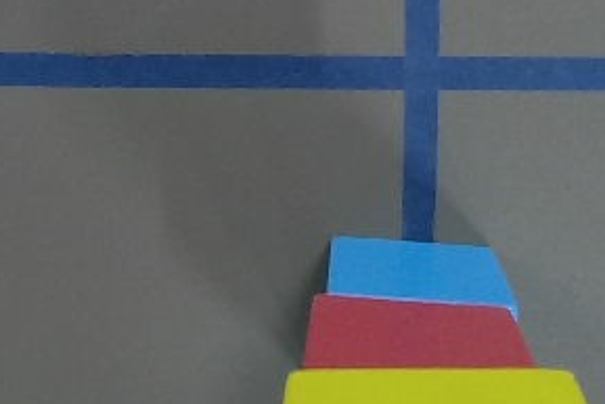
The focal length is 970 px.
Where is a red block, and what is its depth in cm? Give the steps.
Position in the image: (365, 333)
Opposite edges: (308, 331), (520, 331)
Apparent size = 520 − 308 = 212 px
Actual size ≈ 4.9 cm
Distance = focal length × actual size / apparent size = 970 × 4.9 / 212 = 22.4 cm
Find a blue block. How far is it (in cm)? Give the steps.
Position in the image: (388, 271)
Opposite edges: (331, 260), (508, 282)
Apparent size = √((508 − 331)² + (282 − 260)²) = 178 px
Actual size ≈ 4.8 cm
Distance = focal length × actual size / apparent size = 970 × 4.8 / 178 = 26.2 cm
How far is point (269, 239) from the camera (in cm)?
28.7
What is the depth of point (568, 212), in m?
0.29
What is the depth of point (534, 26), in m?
0.28
